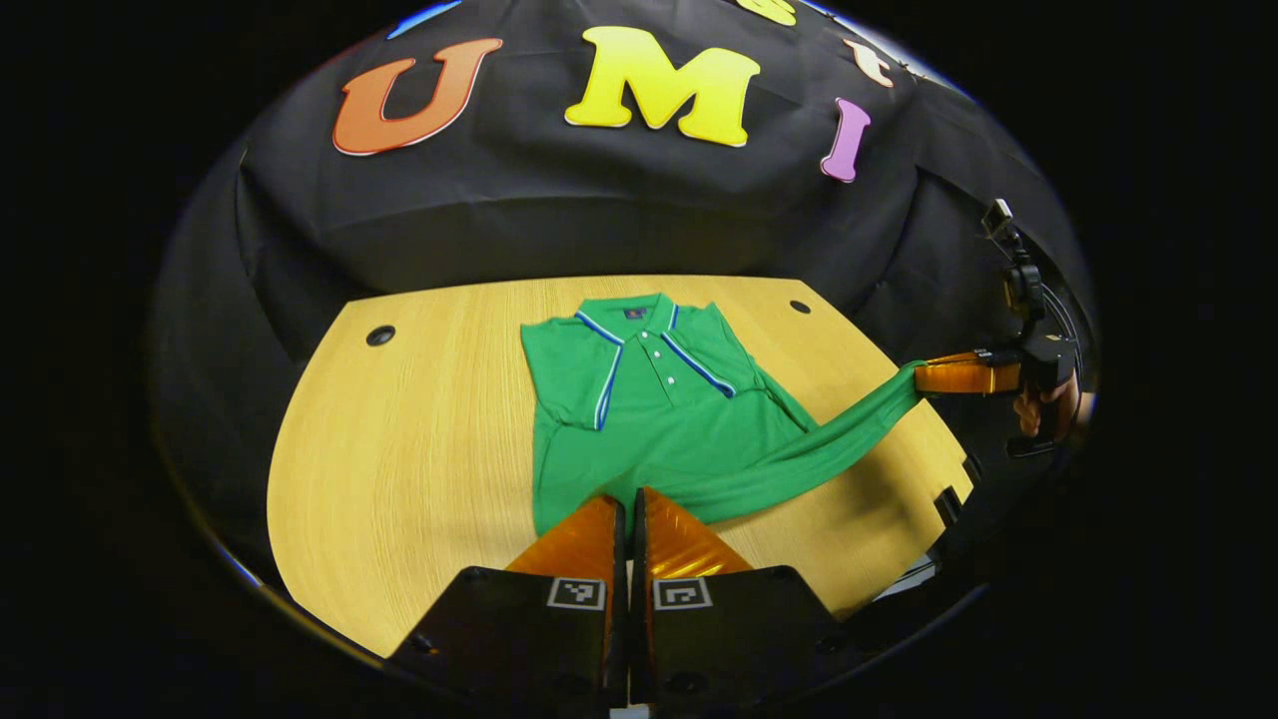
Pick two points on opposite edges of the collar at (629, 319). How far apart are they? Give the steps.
Physical span ≈ 14.9 cm
Opposite edges: (586, 323), (676, 315)
Span in pixels = √((676 - 586)² + (323 - 315)²) = 90 px
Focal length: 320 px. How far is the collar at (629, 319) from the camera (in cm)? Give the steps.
Distance from the camera = focal length × physical span / span in pixels = 320 × 14.9 / 90 = 53.0 cm
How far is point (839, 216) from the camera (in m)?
0.597
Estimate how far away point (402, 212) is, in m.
0.388
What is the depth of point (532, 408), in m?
0.346
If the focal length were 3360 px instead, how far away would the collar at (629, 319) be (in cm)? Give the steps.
Distance from the camera = focal length × physical span / span in pixels = 3360 × 14.9 / 90 = 556.3 cm
